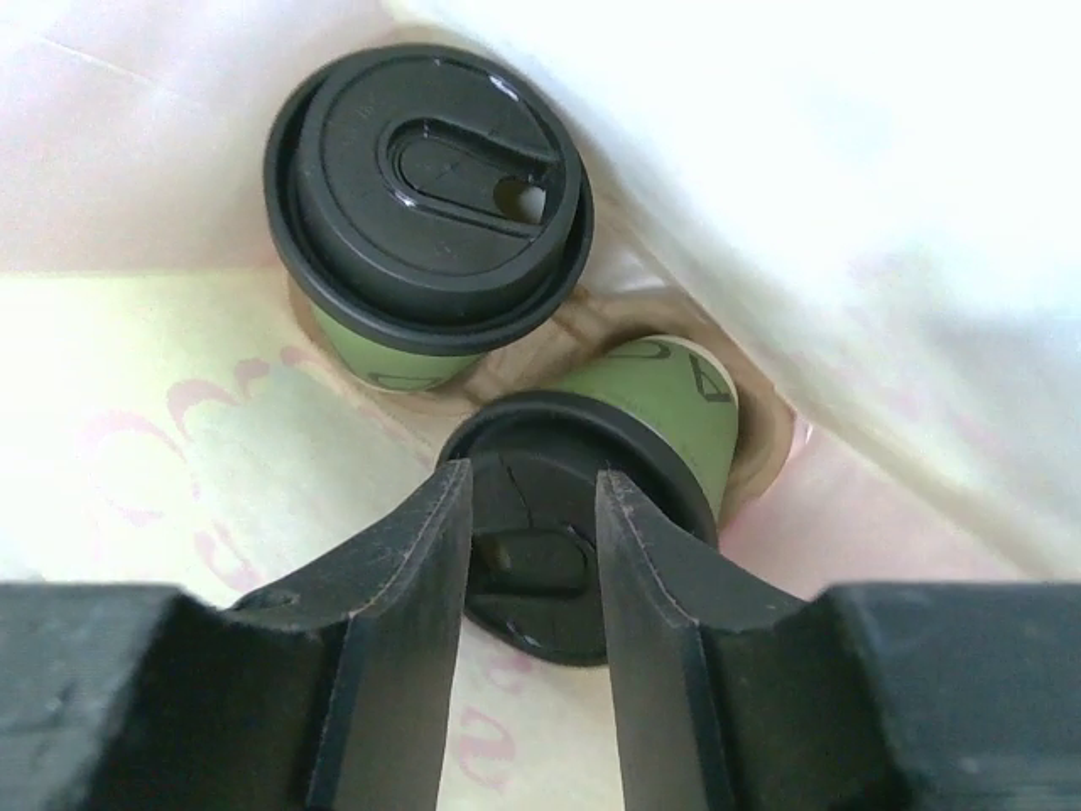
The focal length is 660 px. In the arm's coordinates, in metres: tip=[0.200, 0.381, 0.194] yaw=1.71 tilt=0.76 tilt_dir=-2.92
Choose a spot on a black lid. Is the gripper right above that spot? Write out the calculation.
Black lid: at (537, 446)
Spot straight below the gripper: (536, 469)
Error right in the picture ≈ 0.001 m
Error up in the picture ≈ 0.005 m
Picture right, in the arm's axes = (cos(yaw), sin(yaw)) = (cos(1.71), sin(1.71)) = (-0.139, 0.990)
Picture up, in the arm's axes = (-sin(yaw), cos(yaw)) = (-0.990, -0.139)
Move = error right × picture right + error up × picture up = 0.001 × (-0.139, 0.990) + 0.005 × (-0.990, -0.139) = (-0.005, 0.000) m
Target = tip + move = (0.200, 0.381) + (-0.005, 0.000) = (0.195, 0.381) m
Distance to move = √((-0.005)² + 0.000²) = 0.005 m
Lined up (within 0.02 m)? 0.005 < 0.02, so yes
